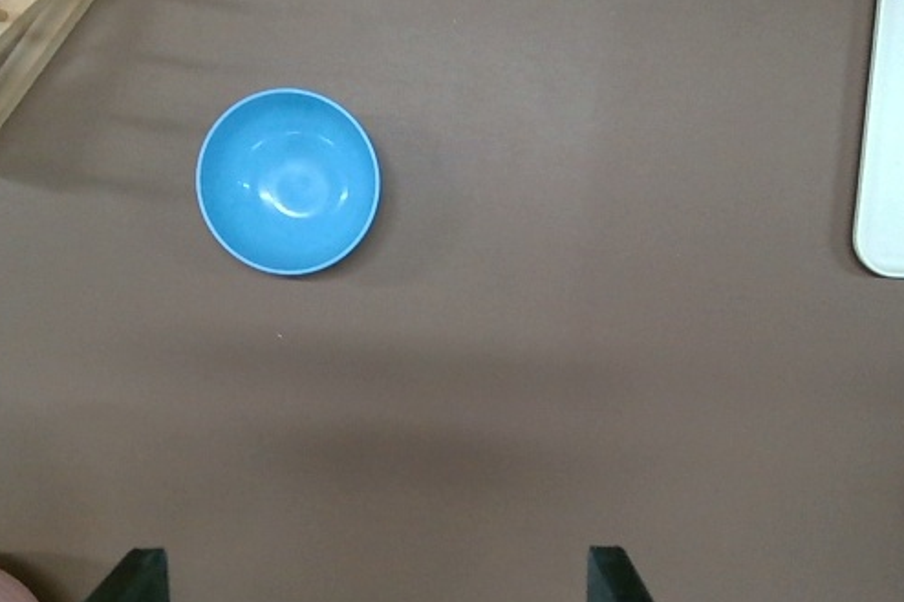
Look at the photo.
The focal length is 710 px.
> If the camera were level and pointing due north, would the blue bowl seen at (286, 174) be toward the east or west?
A: west
B: east
A
> If this photo were cropped to just its right half, would most of the blue bowl seen at (286, 174) survive the crop?
A: no
B: yes
A
